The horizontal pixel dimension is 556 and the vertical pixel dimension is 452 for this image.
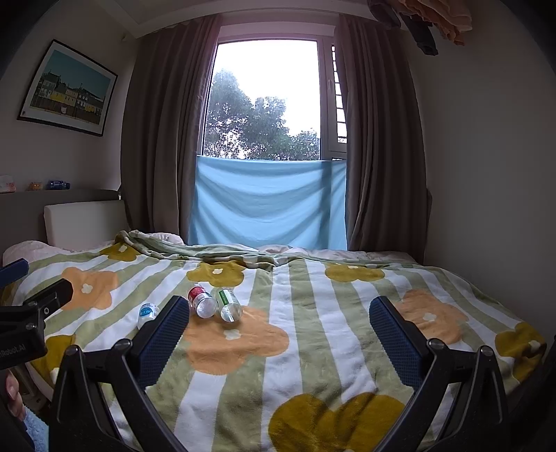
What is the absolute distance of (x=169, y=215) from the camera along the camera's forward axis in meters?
1.214

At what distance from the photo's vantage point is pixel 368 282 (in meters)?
0.705

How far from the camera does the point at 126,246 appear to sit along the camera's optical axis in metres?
0.894

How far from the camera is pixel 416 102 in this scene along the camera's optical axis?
1.036 meters

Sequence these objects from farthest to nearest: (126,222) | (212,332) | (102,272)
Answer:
(126,222) → (102,272) → (212,332)

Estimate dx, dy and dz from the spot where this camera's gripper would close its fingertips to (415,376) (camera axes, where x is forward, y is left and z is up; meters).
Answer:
(-0.072, -0.052, -0.018)

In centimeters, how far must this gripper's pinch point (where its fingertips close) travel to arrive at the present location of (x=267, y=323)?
44.5

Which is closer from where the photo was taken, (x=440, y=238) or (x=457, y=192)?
(x=457, y=192)

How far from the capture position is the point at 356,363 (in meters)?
0.364

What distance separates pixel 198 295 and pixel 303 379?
0.370 m

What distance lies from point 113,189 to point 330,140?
1.593 metres

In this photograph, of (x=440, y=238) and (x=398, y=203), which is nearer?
(x=440, y=238)

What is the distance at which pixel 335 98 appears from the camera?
4.241ft

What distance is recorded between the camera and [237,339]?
462 millimetres

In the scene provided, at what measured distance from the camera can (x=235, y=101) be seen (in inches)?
52.00

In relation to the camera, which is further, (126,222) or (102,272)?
(126,222)

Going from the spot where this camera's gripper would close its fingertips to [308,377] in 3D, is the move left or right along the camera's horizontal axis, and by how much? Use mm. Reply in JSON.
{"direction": "right", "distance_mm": 54}

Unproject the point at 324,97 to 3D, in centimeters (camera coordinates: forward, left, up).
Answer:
(129.3, -33.2, 102.3)

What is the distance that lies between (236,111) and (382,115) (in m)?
1.011

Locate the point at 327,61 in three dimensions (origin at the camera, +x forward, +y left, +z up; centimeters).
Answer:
(122.3, -38.3, 138.8)

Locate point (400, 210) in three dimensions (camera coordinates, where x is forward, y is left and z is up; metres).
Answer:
(1.238, -0.806, 0.174)

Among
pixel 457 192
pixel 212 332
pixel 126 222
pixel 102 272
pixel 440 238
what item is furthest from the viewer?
pixel 126 222

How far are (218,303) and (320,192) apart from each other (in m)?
1.076

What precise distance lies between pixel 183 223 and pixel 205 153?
20.57 inches

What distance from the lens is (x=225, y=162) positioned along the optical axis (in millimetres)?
1369

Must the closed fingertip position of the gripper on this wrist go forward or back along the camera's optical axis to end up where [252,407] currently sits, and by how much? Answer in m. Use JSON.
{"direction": "forward", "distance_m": 0.135}

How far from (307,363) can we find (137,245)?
3.221 feet
